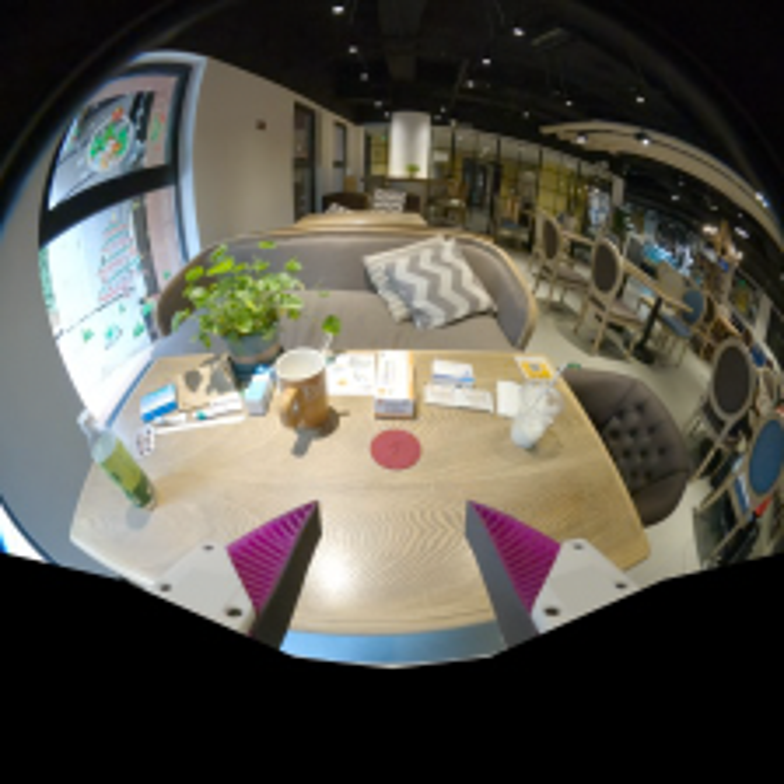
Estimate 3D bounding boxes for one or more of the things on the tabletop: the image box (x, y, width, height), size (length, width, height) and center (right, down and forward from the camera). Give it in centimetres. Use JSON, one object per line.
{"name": "white box", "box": [374, 350, 42, 70], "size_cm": [15.5, 7.7, 5.3], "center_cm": [0.4, -1.8, 63.2]}

